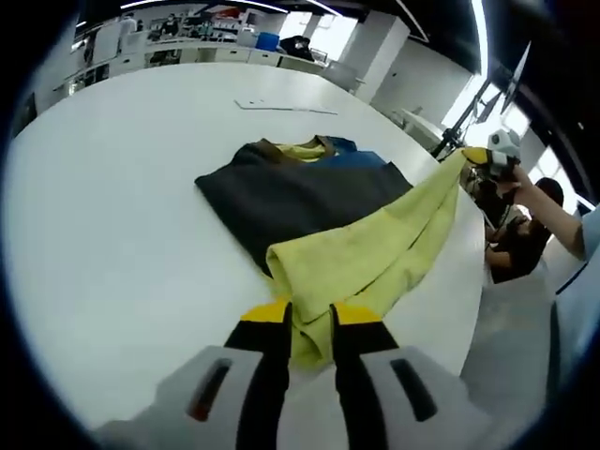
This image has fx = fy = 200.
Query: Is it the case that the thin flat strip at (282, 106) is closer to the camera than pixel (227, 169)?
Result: no
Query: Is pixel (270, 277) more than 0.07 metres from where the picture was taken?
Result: yes
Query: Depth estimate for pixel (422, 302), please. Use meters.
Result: around 0.191 metres
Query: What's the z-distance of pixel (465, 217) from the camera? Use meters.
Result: around 0.430 metres
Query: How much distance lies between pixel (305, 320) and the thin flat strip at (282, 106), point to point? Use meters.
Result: around 0.426 metres
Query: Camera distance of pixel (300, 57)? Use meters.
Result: around 1.953 metres
